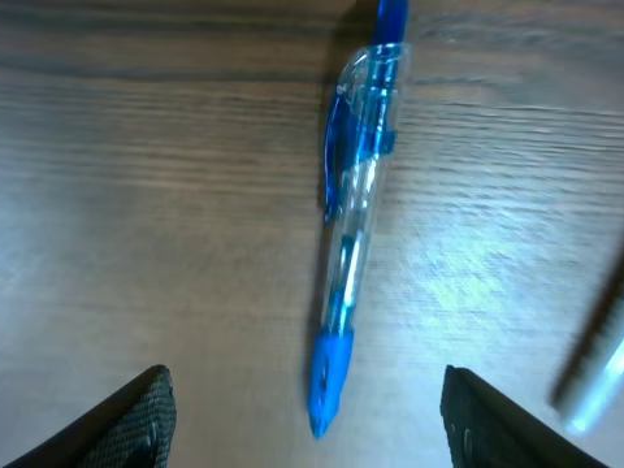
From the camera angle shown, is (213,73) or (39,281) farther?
(39,281)

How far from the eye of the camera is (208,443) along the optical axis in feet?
0.563

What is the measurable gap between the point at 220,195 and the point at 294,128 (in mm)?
27

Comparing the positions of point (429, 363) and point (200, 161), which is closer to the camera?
point (200, 161)

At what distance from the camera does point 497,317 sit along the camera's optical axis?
0.440 ft

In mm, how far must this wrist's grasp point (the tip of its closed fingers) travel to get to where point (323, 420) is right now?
62

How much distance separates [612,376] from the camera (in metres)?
0.137

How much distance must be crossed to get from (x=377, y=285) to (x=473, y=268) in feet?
0.094

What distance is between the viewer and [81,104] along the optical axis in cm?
10.1

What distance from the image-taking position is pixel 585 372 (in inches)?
5.55

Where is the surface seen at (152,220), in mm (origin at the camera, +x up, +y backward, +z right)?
(4, -118, -44)

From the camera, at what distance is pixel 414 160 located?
10.8 centimetres

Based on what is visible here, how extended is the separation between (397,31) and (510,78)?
0.030 meters

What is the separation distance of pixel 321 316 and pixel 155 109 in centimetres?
7.4

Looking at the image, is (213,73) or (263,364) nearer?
(213,73)

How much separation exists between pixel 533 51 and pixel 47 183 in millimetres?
125

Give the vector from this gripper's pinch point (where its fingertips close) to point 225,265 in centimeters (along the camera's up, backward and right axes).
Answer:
(2.5, -3.0, -2.5)

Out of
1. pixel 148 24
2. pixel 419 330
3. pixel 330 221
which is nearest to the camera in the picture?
pixel 148 24

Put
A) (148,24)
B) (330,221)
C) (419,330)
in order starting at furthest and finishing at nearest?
(419,330) → (330,221) → (148,24)

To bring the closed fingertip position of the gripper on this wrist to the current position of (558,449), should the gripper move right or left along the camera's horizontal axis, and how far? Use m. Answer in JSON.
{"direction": "right", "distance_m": 0.036}

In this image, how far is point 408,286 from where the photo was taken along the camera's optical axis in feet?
0.421

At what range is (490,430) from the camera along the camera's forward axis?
72 millimetres

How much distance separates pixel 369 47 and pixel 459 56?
2.1 cm

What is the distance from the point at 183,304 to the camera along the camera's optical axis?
13.3cm

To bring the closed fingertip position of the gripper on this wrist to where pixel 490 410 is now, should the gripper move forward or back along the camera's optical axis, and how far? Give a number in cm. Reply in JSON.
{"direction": "back", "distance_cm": 2.3}

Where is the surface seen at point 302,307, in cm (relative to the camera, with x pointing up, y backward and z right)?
(-2.3, -13.3, -0.3)

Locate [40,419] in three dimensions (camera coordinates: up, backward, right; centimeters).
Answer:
(-7.3, -16.5, -10.7)
